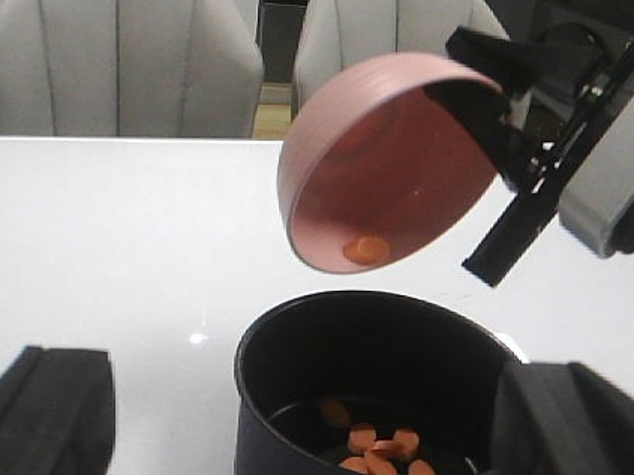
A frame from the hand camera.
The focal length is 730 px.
Query: Please estimate how far pixel column 612, row 420 lies from pixel column 441, row 360. (Unit: millimetres) Answer in JSON.
Result: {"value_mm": 379}
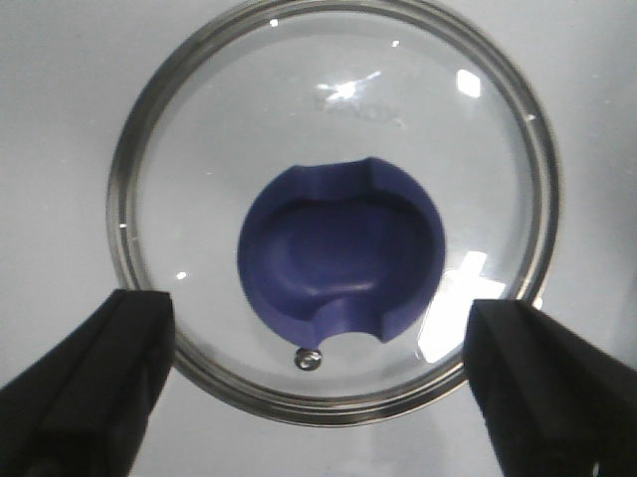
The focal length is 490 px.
Query: Please estimate how far pixel column 485, row 248 lies from pixel column 300, row 436. (Unit: millimetres) Answer in JSON.
Result: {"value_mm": 114}
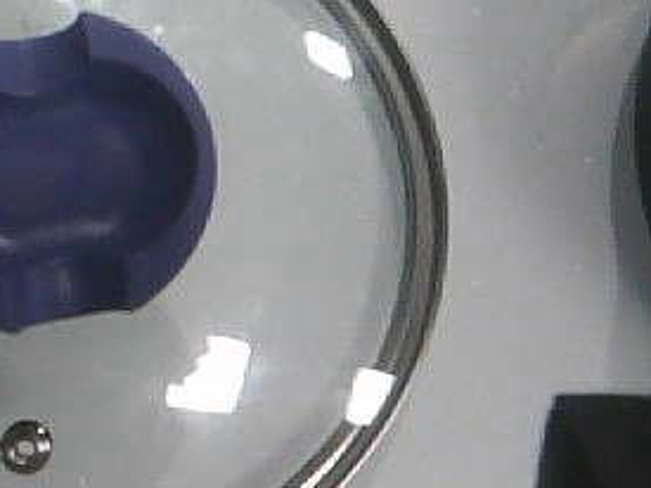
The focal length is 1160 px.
Query: Please estimate how far pixel column 576, row 150 lies from pixel column 176, row 432. (Unit: millimetres) Answer in JSON.
Result: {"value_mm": 116}
